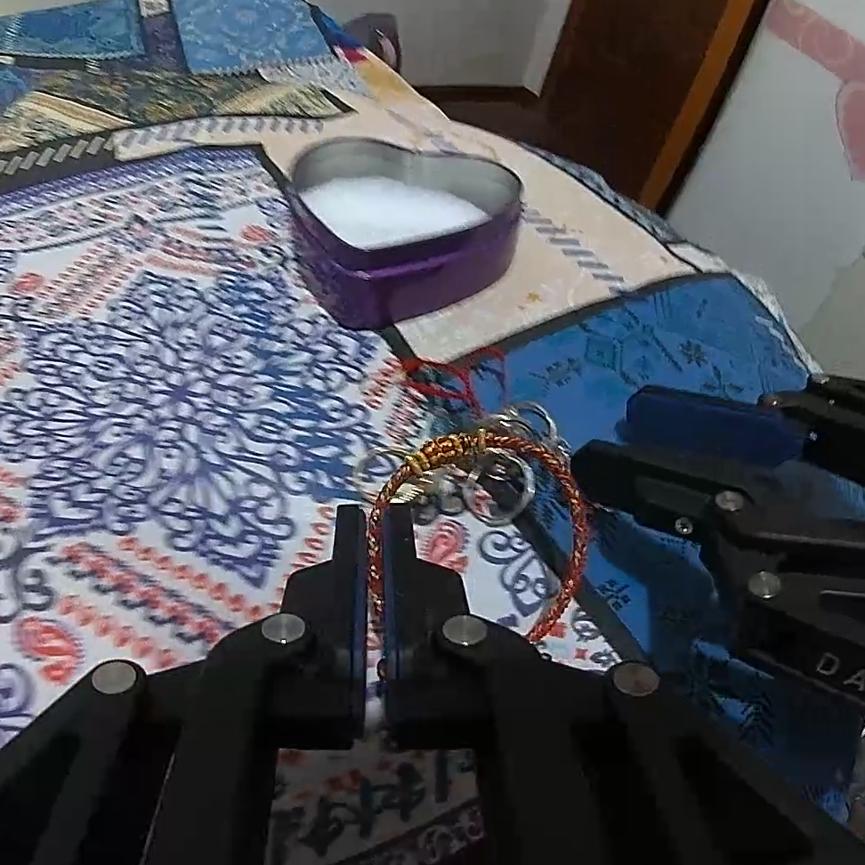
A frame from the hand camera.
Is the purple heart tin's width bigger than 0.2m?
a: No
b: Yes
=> a
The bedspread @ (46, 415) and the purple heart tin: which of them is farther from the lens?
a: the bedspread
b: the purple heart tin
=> b
